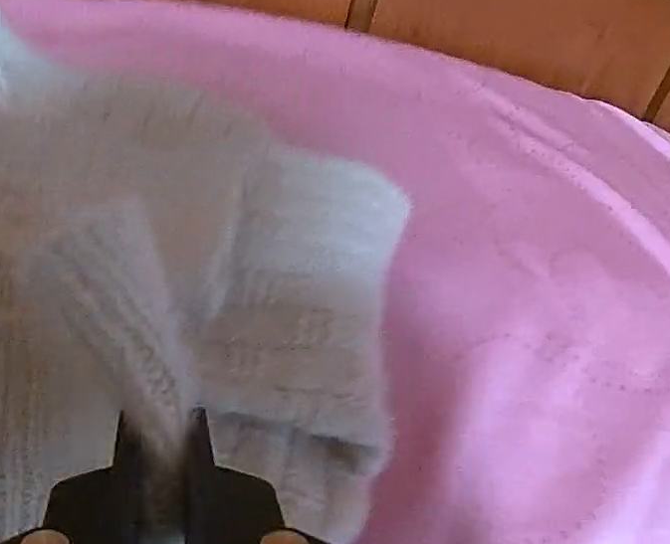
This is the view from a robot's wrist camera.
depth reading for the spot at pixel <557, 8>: 554 mm
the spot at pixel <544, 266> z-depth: 328 mm
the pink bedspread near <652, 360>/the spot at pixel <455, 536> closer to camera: the spot at pixel <455, 536>
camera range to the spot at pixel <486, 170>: 396 mm
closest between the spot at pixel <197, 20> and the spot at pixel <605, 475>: the spot at pixel <605, 475>
